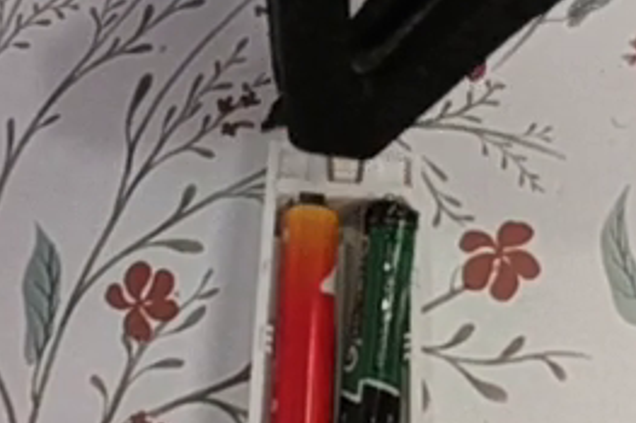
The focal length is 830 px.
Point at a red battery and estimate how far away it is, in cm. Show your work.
Position in the image: (313, 228)
Endpoints: (276, 320), (334, 322)
Size in pixels = sqrt((334 - 276)^2 + (322 - 320)^2) = 58 px
Actual size ≈ 1.0 cm
Distance = focal length * actual size / size in pixels = 830 * 1.0 / 58 = 14.3 cm
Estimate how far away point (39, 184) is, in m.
0.166
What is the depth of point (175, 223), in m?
0.166
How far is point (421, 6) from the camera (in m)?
0.125
